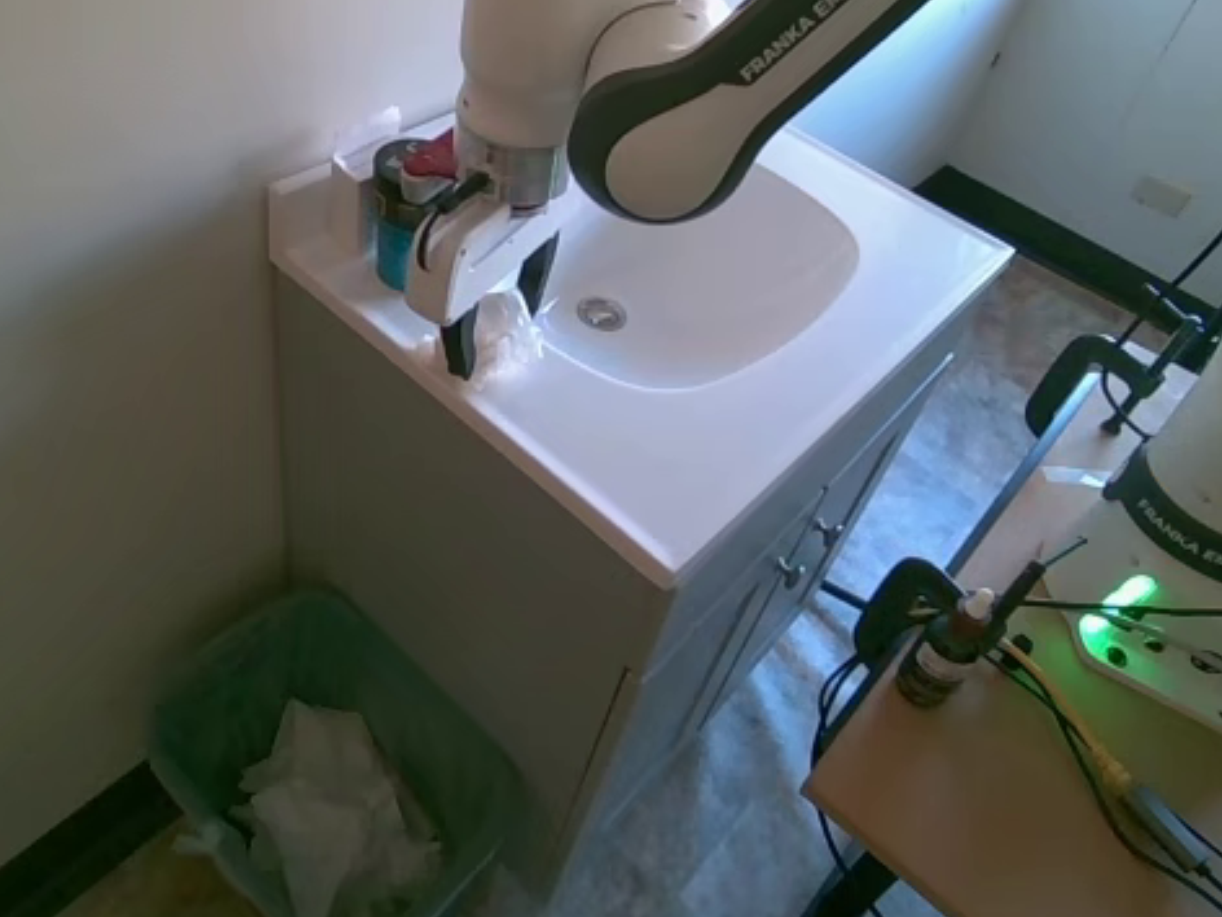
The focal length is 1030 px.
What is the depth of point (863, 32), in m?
0.519
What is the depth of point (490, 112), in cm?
65.3
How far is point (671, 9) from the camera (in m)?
0.613
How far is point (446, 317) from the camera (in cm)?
70.4
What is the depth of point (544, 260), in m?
0.823
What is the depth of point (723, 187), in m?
0.572
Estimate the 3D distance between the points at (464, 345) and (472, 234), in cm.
12.5
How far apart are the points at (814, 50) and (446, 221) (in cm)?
25.7
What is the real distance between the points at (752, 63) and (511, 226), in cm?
24.5
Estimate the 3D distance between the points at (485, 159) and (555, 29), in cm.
10.4
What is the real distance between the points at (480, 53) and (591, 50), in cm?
6.9
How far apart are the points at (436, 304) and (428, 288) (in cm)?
1.2
